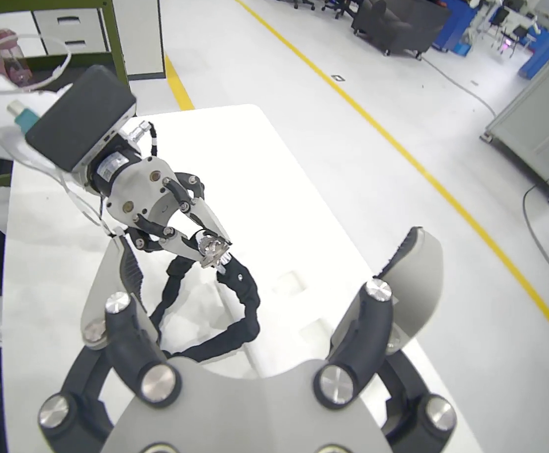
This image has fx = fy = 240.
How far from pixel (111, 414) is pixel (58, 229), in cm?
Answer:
32.3cm
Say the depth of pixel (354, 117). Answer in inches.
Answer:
80.0in
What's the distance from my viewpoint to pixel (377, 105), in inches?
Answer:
89.2in
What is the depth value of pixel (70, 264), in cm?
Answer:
36.9cm
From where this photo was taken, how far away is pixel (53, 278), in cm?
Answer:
35.1cm
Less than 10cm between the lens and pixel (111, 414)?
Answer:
nope
